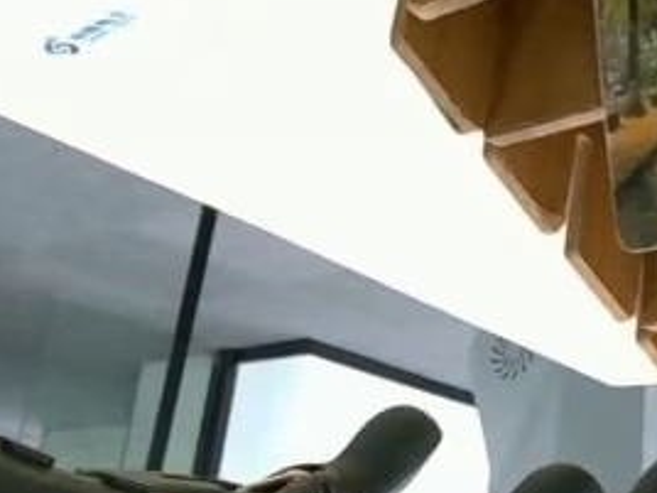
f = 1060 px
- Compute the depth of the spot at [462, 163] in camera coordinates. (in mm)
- Roughly 400 millimeters from the viewpoint.
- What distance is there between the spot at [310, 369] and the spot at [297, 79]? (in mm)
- About 3576 millimeters.
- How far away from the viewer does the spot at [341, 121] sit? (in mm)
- Roughly 387 millimeters.
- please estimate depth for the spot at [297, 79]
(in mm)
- 362 millimeters, roughly.
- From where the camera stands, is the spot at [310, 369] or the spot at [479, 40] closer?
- The spot at [479, 40] is nearer.
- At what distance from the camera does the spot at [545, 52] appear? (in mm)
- It's 167 millimeters away.
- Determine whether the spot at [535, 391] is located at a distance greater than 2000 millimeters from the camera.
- No
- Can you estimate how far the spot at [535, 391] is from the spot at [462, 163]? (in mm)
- Estimated: 1170 millimeters.
